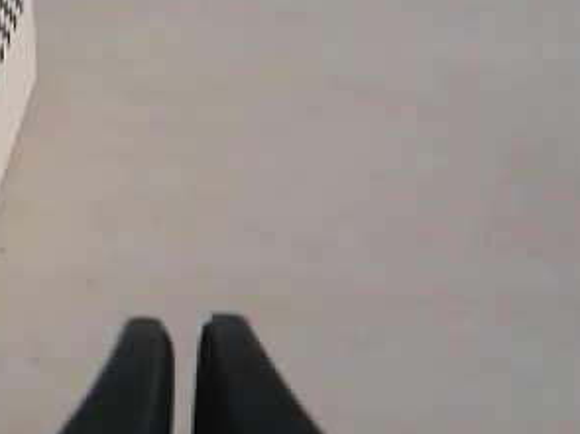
Query: Find the distance between the spot at pixel (545, 238) and the camera.
Result: Maybe 385 mm.
Query: Estimate the distance from the camera to the spot at pixel (486, 397).
Result: 328 mm.
Query: Which is closer to where the photo was taken from, the spot at pixel (533, 387) or the spot at pixel (470, 77)?
Result: Looks like the spot at pixel (533, 387).
Query: is the spot at pixel (425, 275) behind the spot at pixel (559, 12) depth-wise
Result: nope
